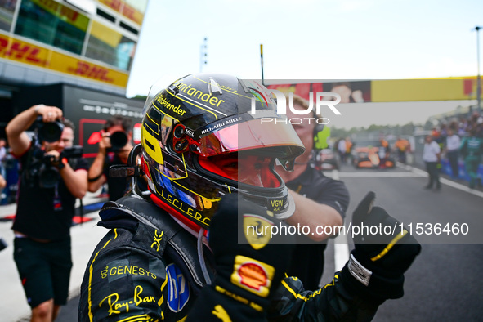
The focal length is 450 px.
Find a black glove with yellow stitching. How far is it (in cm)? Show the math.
Pixel: (378, 252)
Opposite edges: (373, 192), (382, 301)
Apparent span = √((382 - 373)² + (301 - 192)²) = 109 px
Actual span ≈ 20.9 cm
Distance = focal length · actual span / apparent span = 450 · 20.9 / 109 = 86.3 cm
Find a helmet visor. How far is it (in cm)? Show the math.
Pixel: (252, 139)
Opposite edges: (196, 141), (298, 138)
Apparent span = √((298 - 196)² + (141 - 138)²) = 102 px
Actual span ≈ 21.5 cm
Distance = focal length · actual span / apparent span = 450 · 21.5 / 102 = 94.9 cm
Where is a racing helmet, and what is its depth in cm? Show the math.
Pixel: (211, 140)
Opposite edges: (142, 138), (299, 154)
Apparent span = √((299 - 142)² + (154 - 138)²) = 158 px
Actual span ≈ 33.9 cm
Distance = focal length · actual span / apparent span = 450 · 33.9 / 158 = 96.6 cm
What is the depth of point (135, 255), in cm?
83.5
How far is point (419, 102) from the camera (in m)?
1.090
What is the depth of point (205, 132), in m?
0.934
